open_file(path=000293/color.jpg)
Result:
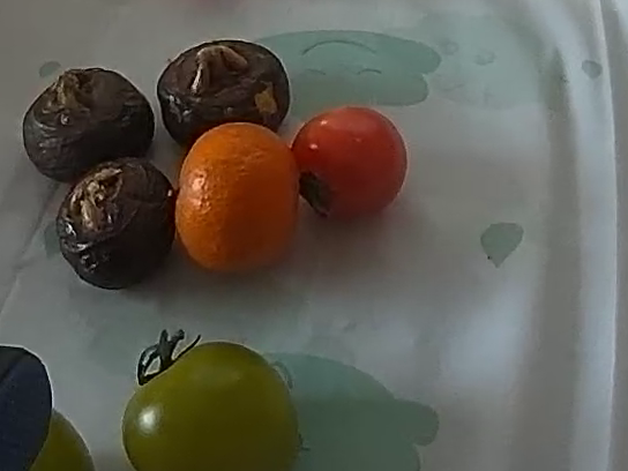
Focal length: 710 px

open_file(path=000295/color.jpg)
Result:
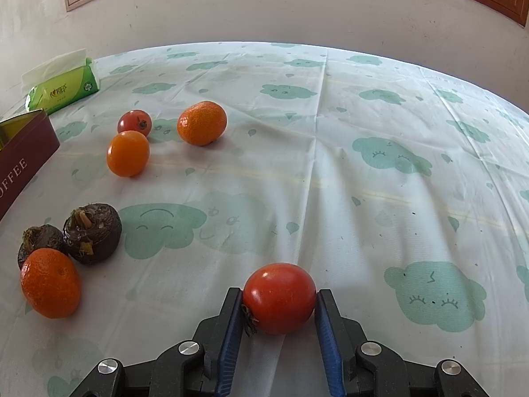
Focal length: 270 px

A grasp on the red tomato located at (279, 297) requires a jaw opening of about 31 millimetres.
